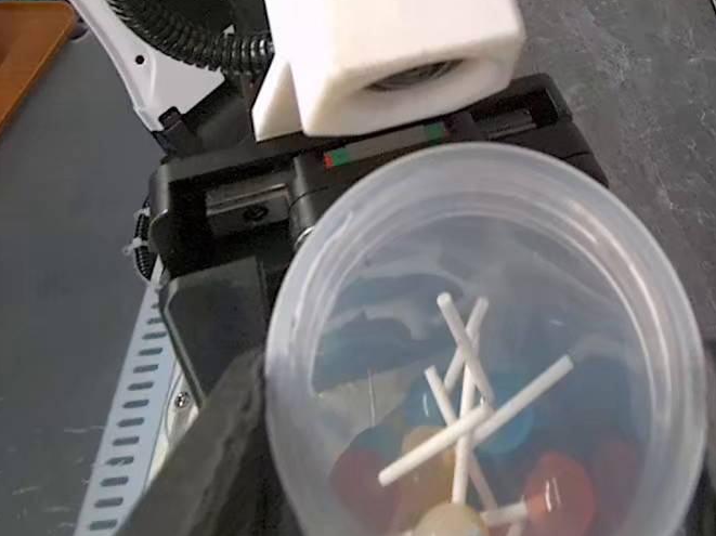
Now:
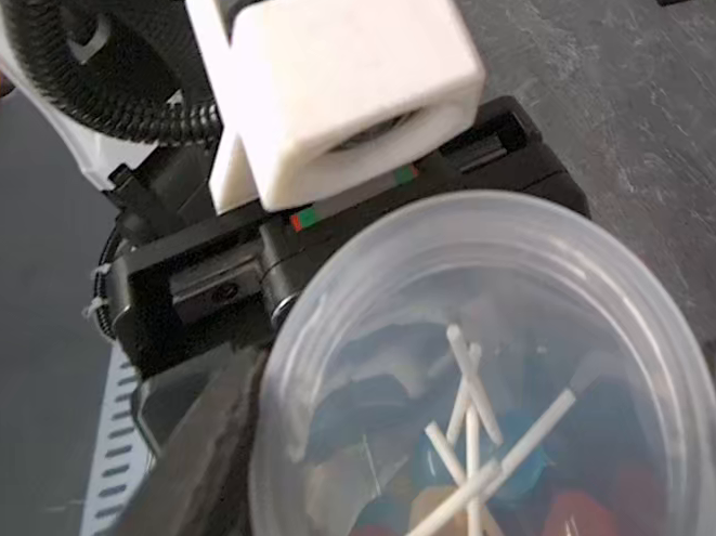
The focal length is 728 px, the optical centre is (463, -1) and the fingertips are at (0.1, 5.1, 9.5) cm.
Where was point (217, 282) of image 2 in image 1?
[248, 202]
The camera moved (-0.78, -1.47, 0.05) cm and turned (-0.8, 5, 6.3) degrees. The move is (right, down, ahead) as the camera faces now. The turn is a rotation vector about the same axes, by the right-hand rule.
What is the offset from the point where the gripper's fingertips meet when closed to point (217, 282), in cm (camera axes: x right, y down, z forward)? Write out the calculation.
Same point in image 1: (248, 202)
Lens distortion: small, but non-square pixels can throw off triangulation
Depth ≈ 15.5 cm
Right of the camera ≈ -5.2 cm
Down from the camera ≈ 5.6 cm
Offset = (right, down, depth) - fingertips = (-5.2, 5.6, 15.5) - (0.1, 5.1, 9.5) = (-5.3, 0.5, 6.0) cm
Between the fingers? no
